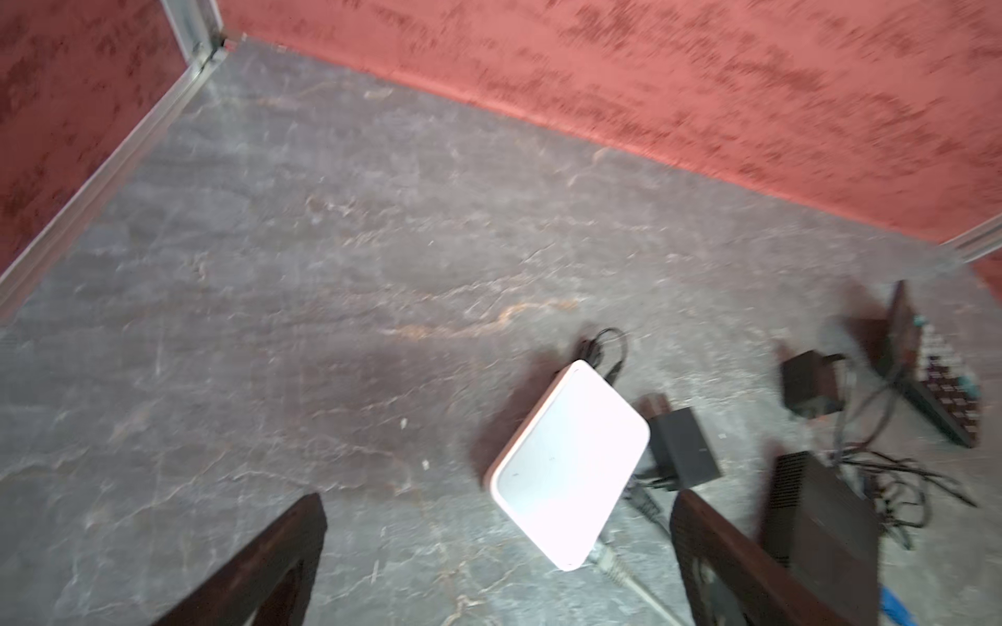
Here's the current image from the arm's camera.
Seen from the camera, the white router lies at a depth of 0.216 meters.
